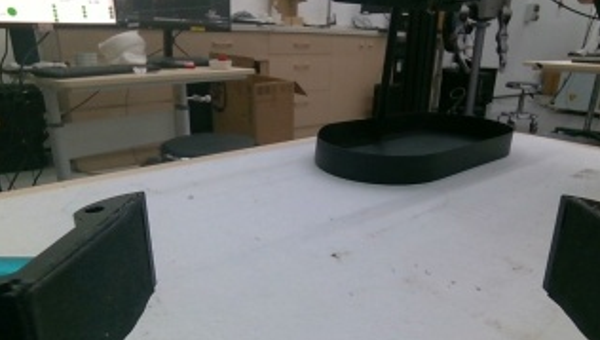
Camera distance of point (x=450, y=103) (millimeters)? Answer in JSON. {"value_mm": 3866}
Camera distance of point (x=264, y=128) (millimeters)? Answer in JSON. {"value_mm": 2424}
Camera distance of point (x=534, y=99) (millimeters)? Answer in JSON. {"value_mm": 4192}
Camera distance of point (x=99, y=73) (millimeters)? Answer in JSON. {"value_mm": 1464}
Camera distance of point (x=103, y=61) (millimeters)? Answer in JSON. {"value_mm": 1747}
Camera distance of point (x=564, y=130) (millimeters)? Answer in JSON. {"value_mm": 3479}
